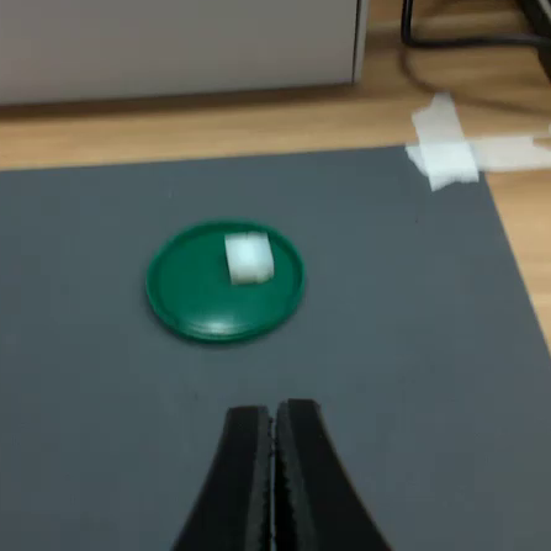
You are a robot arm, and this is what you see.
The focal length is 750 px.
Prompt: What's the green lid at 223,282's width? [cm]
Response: About 8.7 centimetres

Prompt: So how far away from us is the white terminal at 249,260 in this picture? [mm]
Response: About 422 millimetres

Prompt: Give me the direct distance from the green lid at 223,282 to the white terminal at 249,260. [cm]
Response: About 2.0 centimetres

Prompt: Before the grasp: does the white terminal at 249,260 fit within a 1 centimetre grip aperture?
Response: No

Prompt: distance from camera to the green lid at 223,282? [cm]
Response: About 41.5 centimetres

